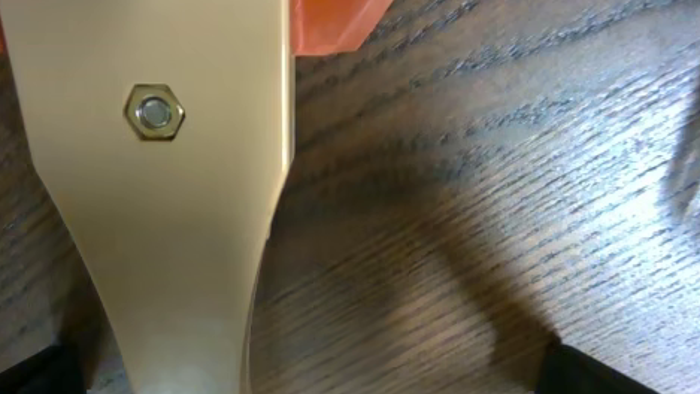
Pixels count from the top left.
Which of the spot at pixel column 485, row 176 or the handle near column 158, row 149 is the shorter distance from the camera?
handle near column 158, row 149
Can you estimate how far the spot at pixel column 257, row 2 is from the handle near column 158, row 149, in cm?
2.3
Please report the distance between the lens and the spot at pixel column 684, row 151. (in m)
0.085
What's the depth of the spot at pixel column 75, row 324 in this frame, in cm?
9.0
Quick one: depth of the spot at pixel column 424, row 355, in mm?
98
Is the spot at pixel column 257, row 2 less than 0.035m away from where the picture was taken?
No.
